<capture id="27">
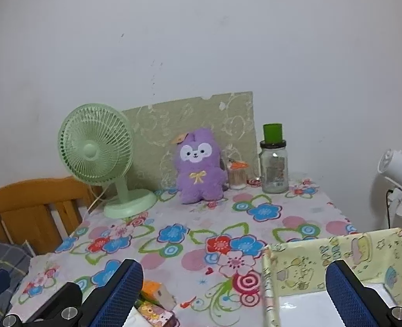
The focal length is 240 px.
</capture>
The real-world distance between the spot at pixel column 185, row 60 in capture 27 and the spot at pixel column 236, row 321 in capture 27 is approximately 0.697 m.
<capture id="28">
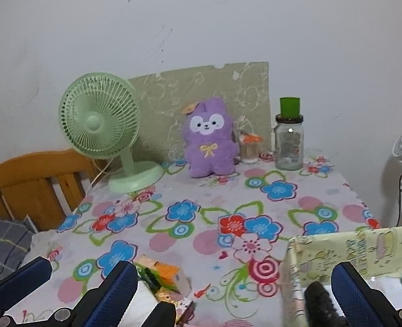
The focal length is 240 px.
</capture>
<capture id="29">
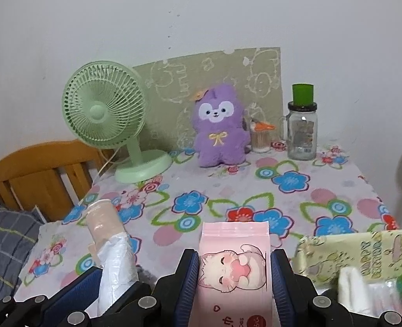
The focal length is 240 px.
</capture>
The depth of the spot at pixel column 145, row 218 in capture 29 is 0.470 m.
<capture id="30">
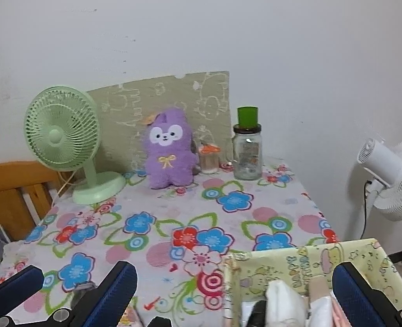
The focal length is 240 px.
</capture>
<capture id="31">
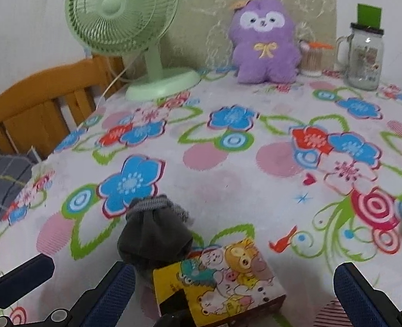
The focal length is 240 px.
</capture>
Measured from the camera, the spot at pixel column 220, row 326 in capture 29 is 0.091 m away.
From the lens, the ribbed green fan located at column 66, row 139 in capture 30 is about 0.502 m away.
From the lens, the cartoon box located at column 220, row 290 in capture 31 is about 0.128 m away.
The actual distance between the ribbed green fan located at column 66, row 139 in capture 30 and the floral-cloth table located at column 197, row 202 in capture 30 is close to 0.349 m.
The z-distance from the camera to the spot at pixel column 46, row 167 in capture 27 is 0.840 m.
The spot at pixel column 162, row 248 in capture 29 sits 0.385 m from the camera.
